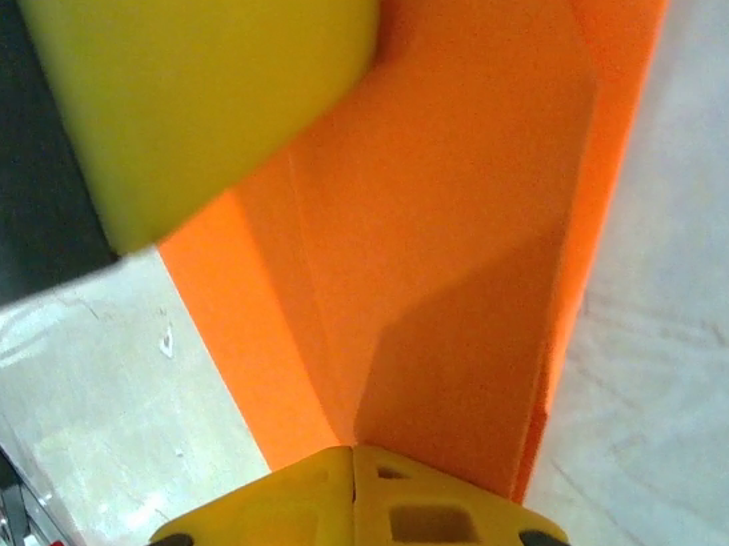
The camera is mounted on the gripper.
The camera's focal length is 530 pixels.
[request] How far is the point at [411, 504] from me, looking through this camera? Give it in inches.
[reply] approx. 2.8 inches
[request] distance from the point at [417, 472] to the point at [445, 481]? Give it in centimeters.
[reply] approx. 0.5 centimeters
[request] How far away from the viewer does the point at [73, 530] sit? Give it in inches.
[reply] approx. 9.4 inches
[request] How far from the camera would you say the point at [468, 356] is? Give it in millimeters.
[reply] approx. 71 millimeters
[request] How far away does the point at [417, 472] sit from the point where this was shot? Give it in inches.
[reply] approx. 3.2 inches
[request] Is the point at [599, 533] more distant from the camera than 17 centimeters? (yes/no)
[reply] no
